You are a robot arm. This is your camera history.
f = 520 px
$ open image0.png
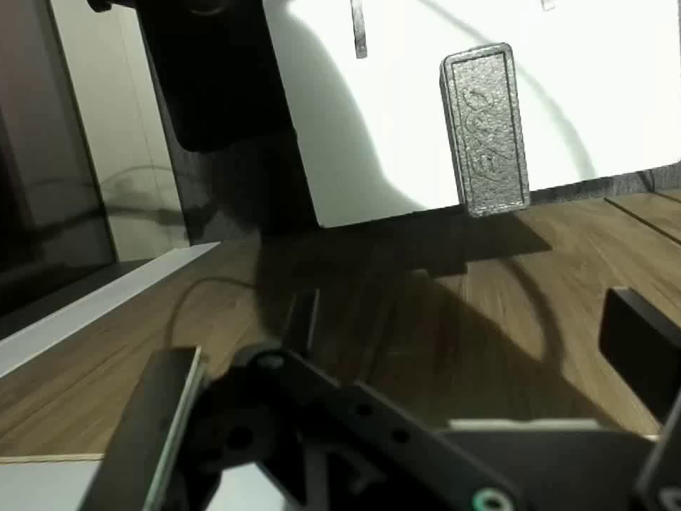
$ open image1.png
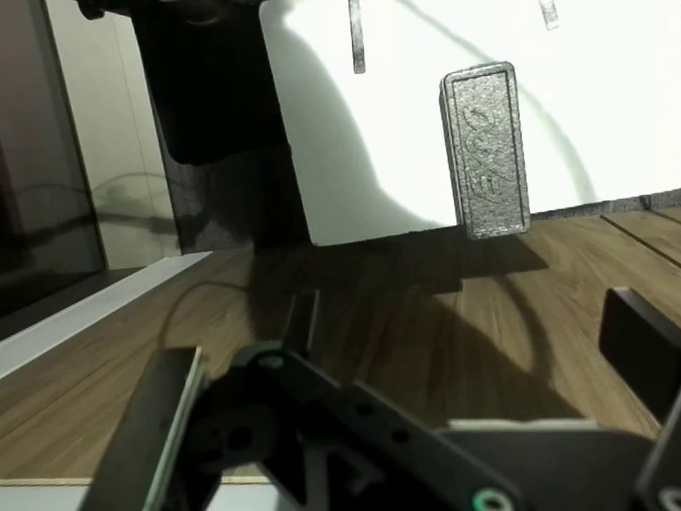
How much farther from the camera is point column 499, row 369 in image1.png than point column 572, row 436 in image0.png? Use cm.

43.2 centimetres

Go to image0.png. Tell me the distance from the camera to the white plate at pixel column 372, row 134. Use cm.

43.4 centimetres

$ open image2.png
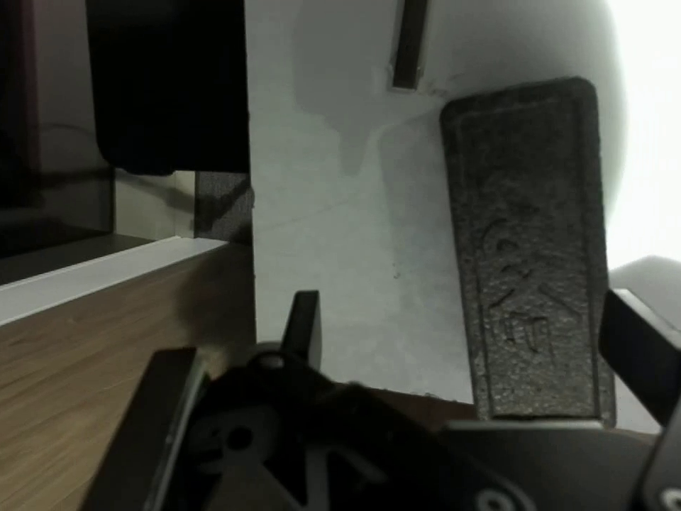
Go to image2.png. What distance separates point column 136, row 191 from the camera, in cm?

122.8 centimetres

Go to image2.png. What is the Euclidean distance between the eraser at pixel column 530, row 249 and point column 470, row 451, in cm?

11.2 centimetres

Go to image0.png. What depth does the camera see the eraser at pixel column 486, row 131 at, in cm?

41.2 centimetres

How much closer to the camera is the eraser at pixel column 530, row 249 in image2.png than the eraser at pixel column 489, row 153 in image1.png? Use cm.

22.3 centimetres

